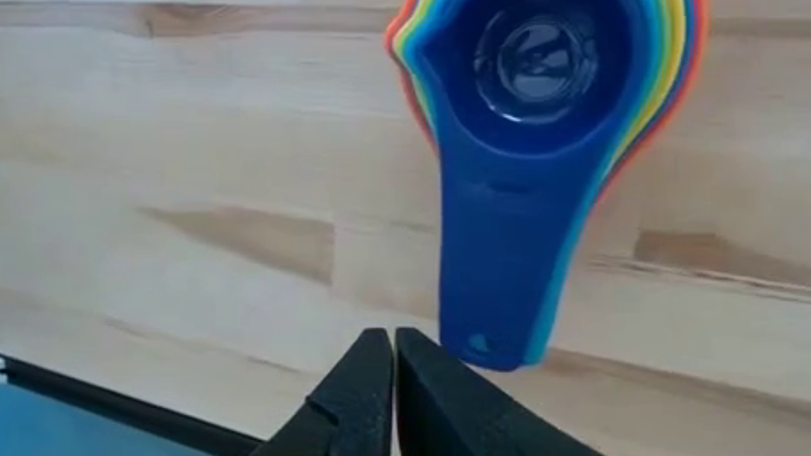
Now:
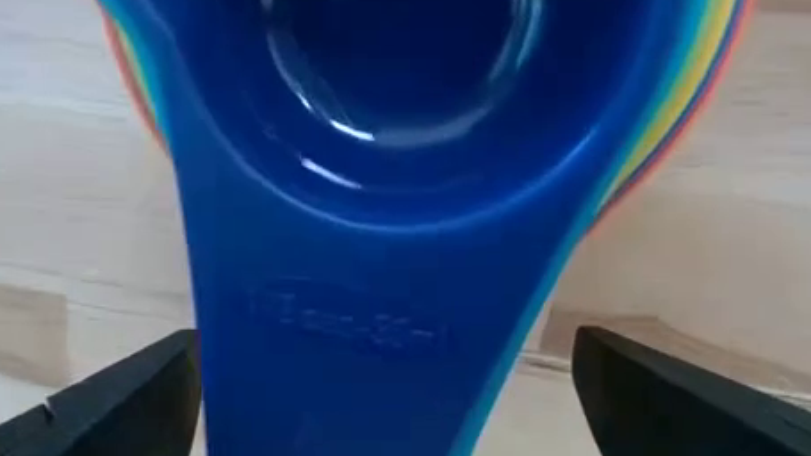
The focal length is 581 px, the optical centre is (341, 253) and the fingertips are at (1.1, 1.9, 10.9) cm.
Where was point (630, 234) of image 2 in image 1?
[692, 178]
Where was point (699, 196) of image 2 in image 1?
[741, 153]
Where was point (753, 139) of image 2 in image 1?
[776, 117]
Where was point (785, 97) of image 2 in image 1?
[798, 89]
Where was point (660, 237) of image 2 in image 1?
[713, 180]
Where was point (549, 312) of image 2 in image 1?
[638, 229]
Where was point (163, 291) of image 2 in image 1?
[394, 219]
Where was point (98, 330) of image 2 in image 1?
[351, 245]
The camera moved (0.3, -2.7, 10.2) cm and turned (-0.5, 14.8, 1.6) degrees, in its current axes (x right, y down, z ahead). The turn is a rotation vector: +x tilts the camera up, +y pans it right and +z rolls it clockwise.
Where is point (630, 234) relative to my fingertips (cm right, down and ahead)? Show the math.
Same point in image 1: (692, 178)
Lens distortion: small
Without the rotation = (692, 178) rotated by (0.5, -14.8, -1.6) degrees = (510, 174)
Disparity in x = 510 - 630 = -120 px
Pixels from centre = 510 - 341 = 169 px
Depth = (focal length × move right - pixels from centre × move ahead) / disparity = (581 × 0.3 - 169 × 10.2) / (-120) = (174.3 - 1723.8) / (-120) = -1549.5 / (-120) = 12.9 cm
Right of the camera = (x - centre x) × depth / focal length = (630 - 341) × 12.9 / 581 = 6.4 cm
Down from the camera = (y - centre y) × depth / focal length = (234 - 253) × 12.9 / 581 = -0.4 cm
Offset = (right, down, depth) - fingertips = (6.4, -0.4, 12.9) - (1.1, 1.9, 10.9) = (5.3, -2.3, 2.0) cm
If I closed now, would that point be between the fingertips? no
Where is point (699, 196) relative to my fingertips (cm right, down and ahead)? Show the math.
Same point in image 1: (741, 153)
Lens distortion: small
Without the rotation = (741, 153) rotated by (0.5, -14.8, -1.6) degrees = (547, 153)
Disparity in x = 547 - 699 = -152 px
Pixels from centre = 547 - 341 = 206 px
Depth = (focal length × move right - pixels from centre × move ahead) / disparity = (581 × 0.3 - 206 × 10.2) / (-152) = (174.3 - 2101.2) / (-152) = -1926.9 / (-152) = 12.7 cm
Right of the camera = (x - centre x) × depth / focal length = (699 - 341) × 12.7 / 581 = 7.8 cm
Down from the camera = (y - centre y) × depth / focal length = (196 - 253) × 12.7 / 581 = -1.2 cm
Offset = (right, down, depth) - fingertips = (7.8, -1.2, 12.7) - (1.1, 1.9, 10.9) = (6.7, -3.1, 1.8) cm
If I closed now, would that point be between the fingertips? no
